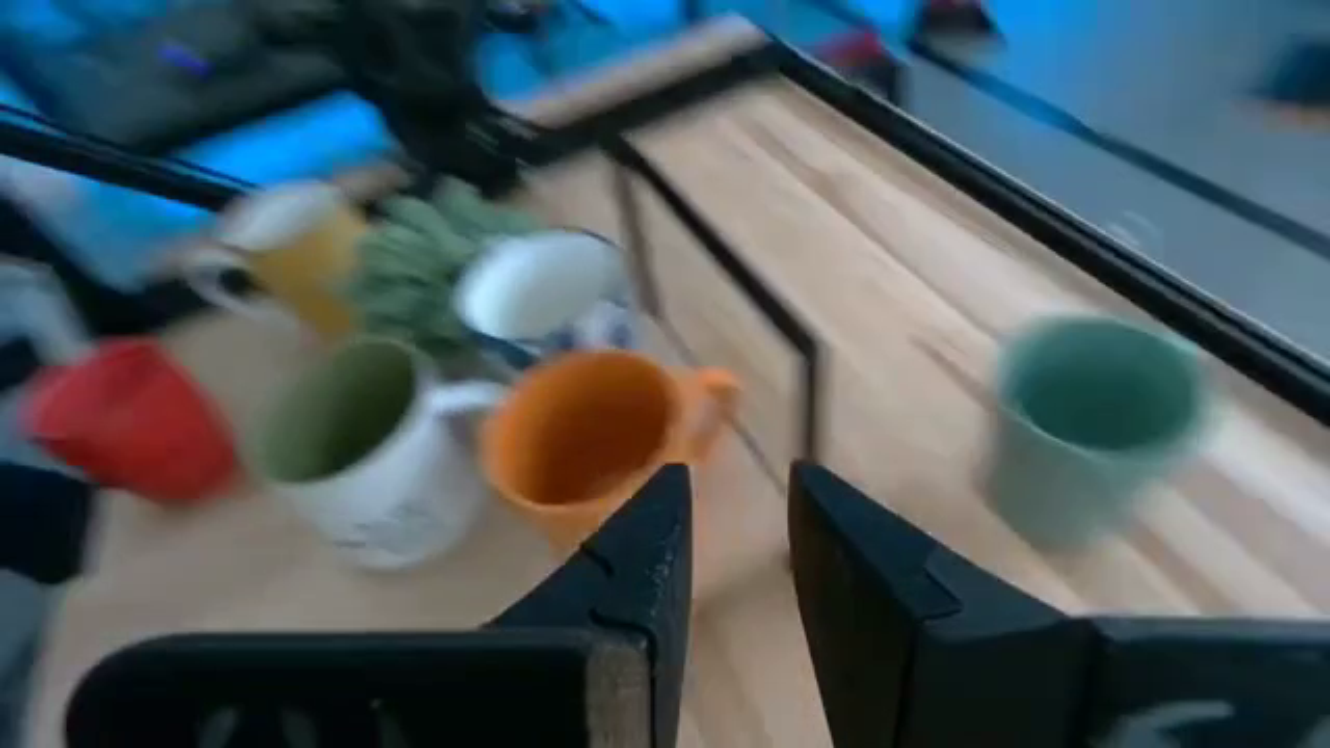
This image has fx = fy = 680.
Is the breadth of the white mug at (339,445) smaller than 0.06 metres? no
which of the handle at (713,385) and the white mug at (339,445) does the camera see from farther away The white mug is further.
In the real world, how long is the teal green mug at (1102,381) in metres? 0.114 metres, roughly.
